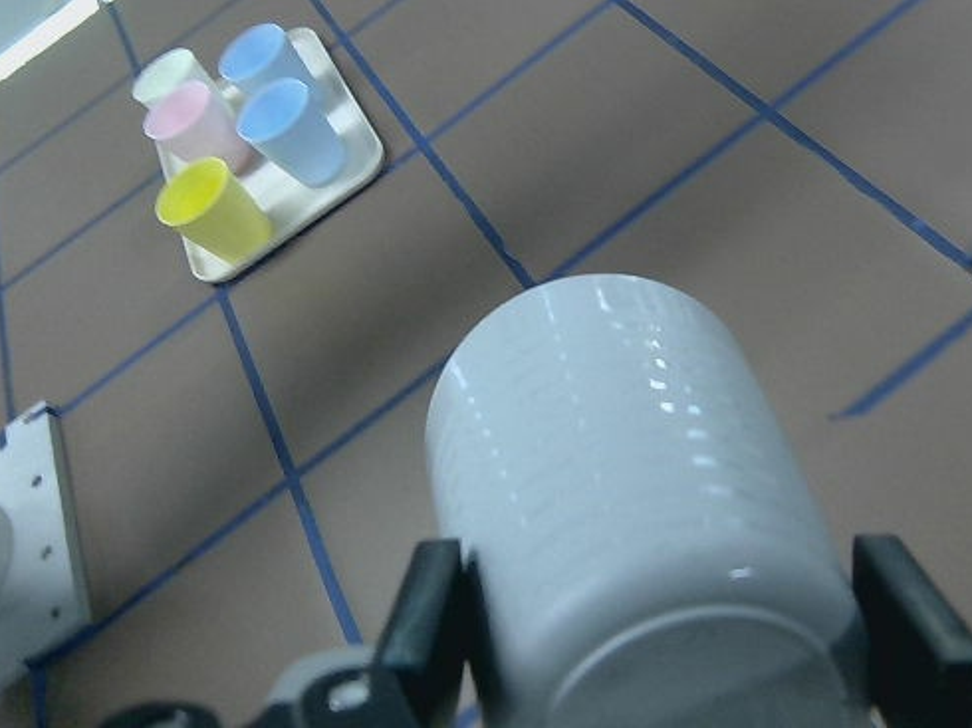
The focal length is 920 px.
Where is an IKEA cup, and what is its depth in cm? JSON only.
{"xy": [203, 203], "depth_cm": 87.6}
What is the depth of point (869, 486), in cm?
55.2
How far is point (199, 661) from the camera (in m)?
0.66
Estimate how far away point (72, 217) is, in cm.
105.7
